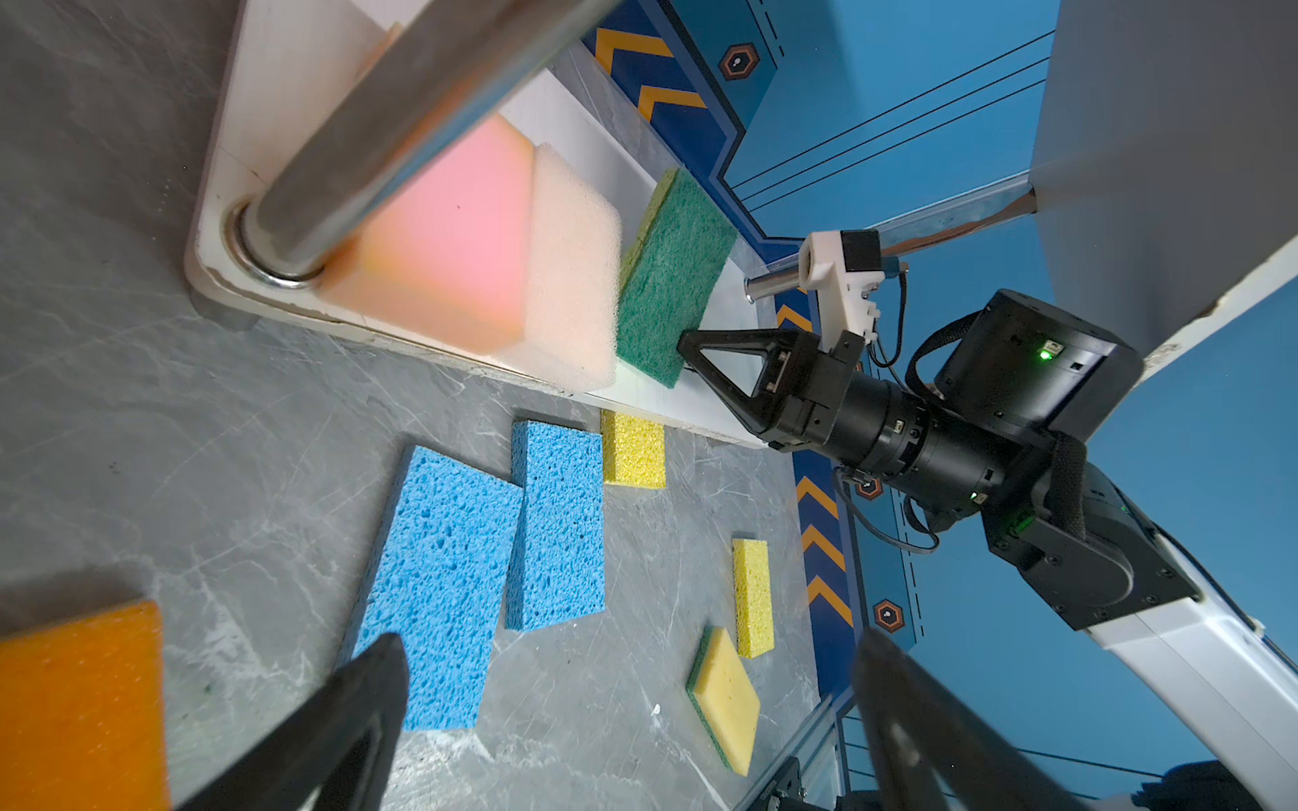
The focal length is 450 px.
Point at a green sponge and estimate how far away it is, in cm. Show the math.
Pixel: (673, 263)
Endpoints: (632, 364), (703, 191)
Size in pixels = √((703 − 632)² + (364 − 191)²) = 187 px
Physical size ≈ 11.7 cm
Distance = focal length × physical size / size in pixels = 450 × 11.7 / 187 = 28.2 cm
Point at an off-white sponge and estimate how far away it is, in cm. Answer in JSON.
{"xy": [565, 353], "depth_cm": 22.8}
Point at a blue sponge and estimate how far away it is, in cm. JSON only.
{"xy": [556, 567], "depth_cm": 29.9}
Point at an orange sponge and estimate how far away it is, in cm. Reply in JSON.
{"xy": [101, 688], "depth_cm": 13.8}
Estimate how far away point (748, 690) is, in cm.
47.5
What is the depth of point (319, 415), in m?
0.215
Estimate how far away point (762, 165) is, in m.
0.685
